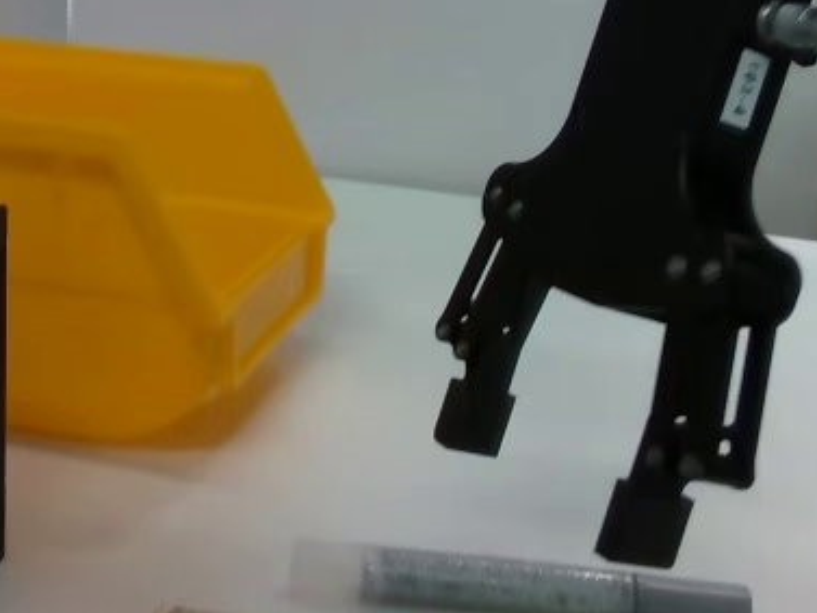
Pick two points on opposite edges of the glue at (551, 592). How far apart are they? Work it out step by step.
Actual size ≈ 12.9 cm
Endpoints: (292, 568), (749, 611)
Apparent size = √((749 − 292)² + (611 − 568)²) = 459 px
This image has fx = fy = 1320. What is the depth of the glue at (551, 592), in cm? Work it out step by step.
Depth = focal length × actual size ÷ apparent size = 1320 × 12.9 ÷ 459 = 37.1 cm
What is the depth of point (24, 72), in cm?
56.5
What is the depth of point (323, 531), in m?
0.416
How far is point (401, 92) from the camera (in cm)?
83.6
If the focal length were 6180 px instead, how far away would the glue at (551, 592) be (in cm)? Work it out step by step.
Depth = focal length × actual size ÷ apparent size = 6180 × 12.9 ÷ 459 = 173.7 cm
